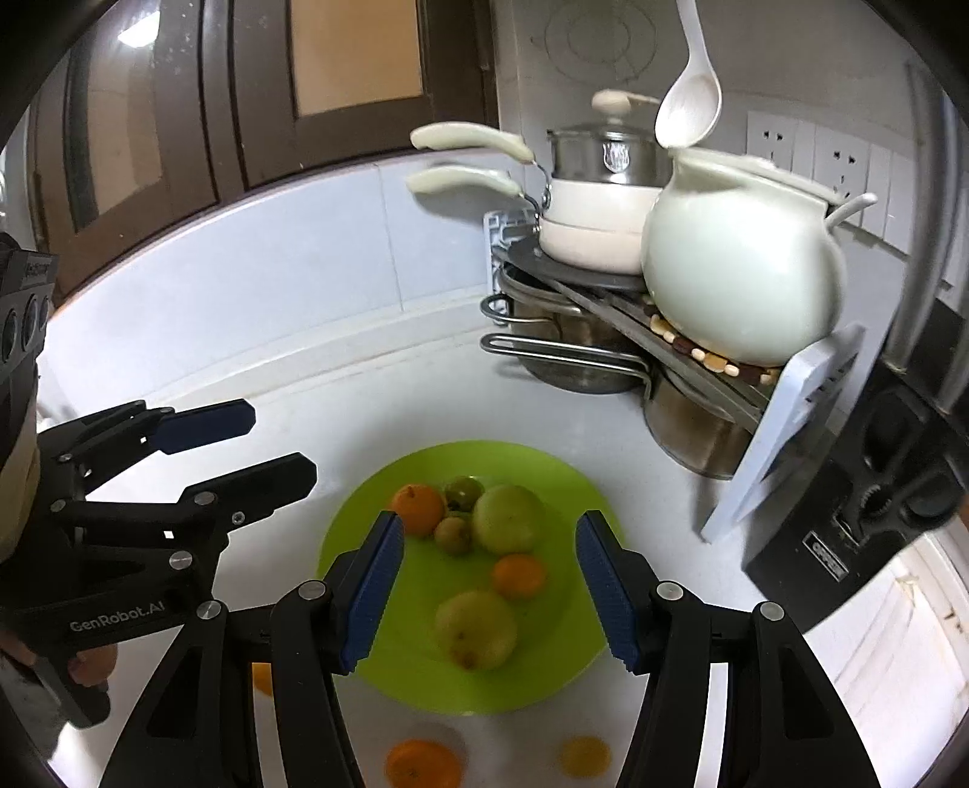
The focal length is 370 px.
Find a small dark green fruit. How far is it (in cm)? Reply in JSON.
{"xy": [463, 488], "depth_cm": 27.8}
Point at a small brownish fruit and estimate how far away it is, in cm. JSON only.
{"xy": [453, 534], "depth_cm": 24.8}
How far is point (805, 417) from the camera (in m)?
0.173
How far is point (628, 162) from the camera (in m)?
0.263
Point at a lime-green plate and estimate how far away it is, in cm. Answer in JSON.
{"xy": [387, 673], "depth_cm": 18.1}
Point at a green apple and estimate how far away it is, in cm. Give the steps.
Location: (508, 526)
Opposite edges: (470, 520), (545, 520)
Apparent size = 545 - 470 = 75 px
Actual size ≈ 5.0 cm
Distance from the camera = focal length · actual size / apparent size = 370 · 5.0 / 75 = 24.7 cm
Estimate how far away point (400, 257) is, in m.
0.434
